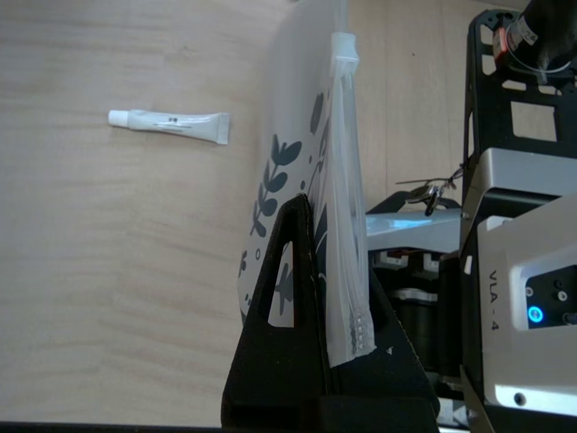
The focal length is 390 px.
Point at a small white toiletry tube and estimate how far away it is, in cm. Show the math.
Pixel: (170, 122)
Edges: (107, 116), (229, 129)
Apparent size = sqrt((229 - 107)^2 + (129 - 116)^2) = 123 px
True size: about 7.6 cm
Distance = focal length * true size / apparent size = 390 * 7.6 / 123 = 24.1 cm
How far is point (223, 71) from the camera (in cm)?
27.3
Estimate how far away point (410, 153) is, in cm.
112.4
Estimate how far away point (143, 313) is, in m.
0.217
